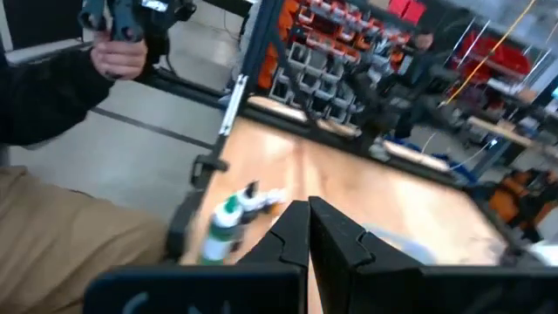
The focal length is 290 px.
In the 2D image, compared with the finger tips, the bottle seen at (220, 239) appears lower.
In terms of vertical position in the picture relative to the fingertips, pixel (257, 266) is further down.
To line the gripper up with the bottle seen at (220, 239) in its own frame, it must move 6 inches down.
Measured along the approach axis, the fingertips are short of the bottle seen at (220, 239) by 7 inches.
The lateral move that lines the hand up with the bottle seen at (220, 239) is 3 inches to the left.
